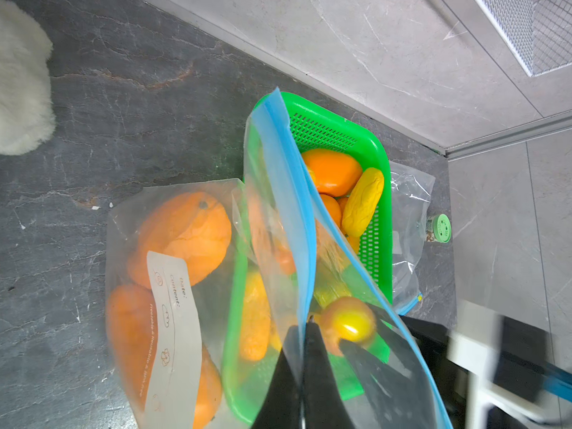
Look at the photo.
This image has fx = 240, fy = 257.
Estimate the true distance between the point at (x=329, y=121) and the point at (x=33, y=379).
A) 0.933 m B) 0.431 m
B) 0.431 m

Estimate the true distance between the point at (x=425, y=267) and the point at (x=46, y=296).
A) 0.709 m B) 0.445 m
A) 0.709 m

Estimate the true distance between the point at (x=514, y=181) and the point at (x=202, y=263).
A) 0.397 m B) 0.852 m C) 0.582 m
B) 0.852 m

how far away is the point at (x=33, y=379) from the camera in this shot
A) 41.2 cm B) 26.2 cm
B) 26.2 cm

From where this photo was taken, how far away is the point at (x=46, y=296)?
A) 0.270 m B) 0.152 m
A) 0.270 m

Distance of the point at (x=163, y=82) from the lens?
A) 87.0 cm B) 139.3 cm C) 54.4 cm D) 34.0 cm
D) 34.0 cm

